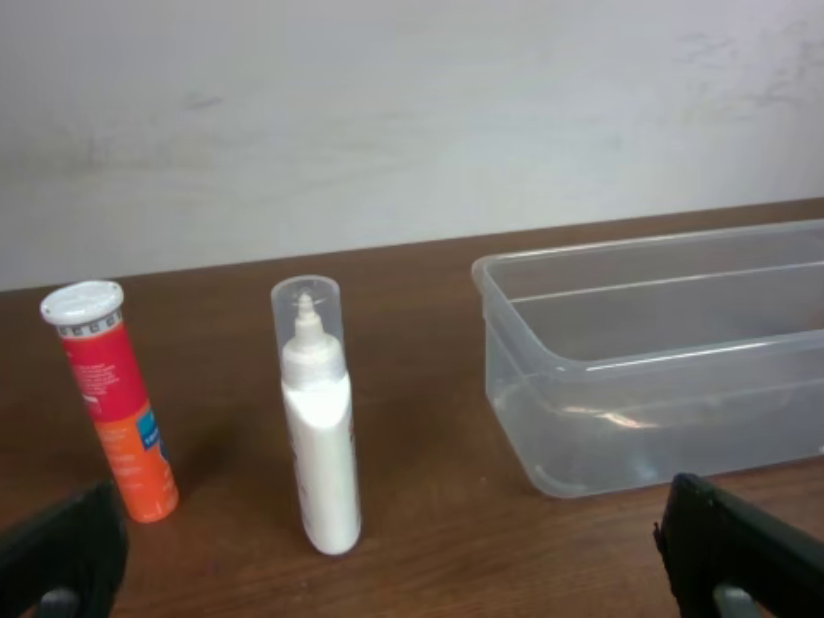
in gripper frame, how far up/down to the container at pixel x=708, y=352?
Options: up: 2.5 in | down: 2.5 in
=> down: 2.5 in
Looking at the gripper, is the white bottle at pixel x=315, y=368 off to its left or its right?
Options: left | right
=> left
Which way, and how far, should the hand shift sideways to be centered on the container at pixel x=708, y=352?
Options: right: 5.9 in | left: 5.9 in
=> right: 5.9 in
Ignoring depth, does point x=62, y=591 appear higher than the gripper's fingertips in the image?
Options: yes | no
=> no
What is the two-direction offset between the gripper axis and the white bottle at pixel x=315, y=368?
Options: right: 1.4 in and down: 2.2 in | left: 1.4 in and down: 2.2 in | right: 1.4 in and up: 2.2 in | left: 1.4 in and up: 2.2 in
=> left: 1.4 in and down: 2.2 in
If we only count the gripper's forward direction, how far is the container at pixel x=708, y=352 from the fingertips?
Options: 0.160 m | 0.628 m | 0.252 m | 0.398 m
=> 0.160 m
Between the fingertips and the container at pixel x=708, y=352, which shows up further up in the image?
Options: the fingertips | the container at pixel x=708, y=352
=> the container at pixel x=708, y=352
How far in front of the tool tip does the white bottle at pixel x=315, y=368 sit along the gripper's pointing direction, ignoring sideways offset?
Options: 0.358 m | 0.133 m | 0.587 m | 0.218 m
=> 0.133 m
